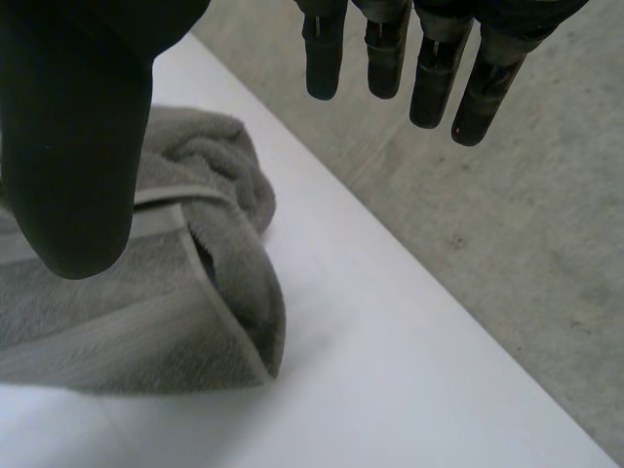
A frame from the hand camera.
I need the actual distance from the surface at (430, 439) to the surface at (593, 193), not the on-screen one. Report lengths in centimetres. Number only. 39.7
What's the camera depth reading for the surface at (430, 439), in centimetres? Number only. 44.5
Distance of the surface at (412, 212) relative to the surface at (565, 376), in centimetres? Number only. 34.3
